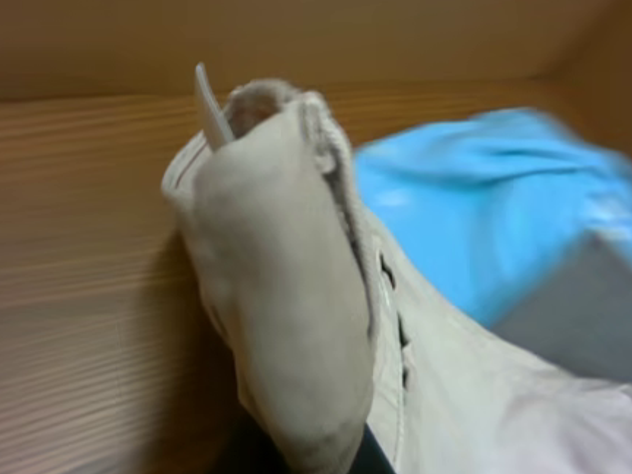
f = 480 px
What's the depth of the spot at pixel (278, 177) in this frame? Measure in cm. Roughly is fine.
The camera is 7 cm from the spot at pixel (278, 177).
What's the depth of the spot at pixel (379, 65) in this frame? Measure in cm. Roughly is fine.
The camera is 45 cm from the spot at pixel (379, 65).
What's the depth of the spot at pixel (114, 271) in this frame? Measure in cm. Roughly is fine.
The camera is 30 cm from the spot at pixel (114, 271).
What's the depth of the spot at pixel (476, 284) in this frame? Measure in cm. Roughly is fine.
The camera is 39 cm from the spot at pixel (476, 284).
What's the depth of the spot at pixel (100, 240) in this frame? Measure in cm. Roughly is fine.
The camera is 31 cm from the spot at pixel (100, 240).
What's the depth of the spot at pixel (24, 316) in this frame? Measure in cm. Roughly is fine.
The camera is 27 cm from the spot at pixel (24, 316).
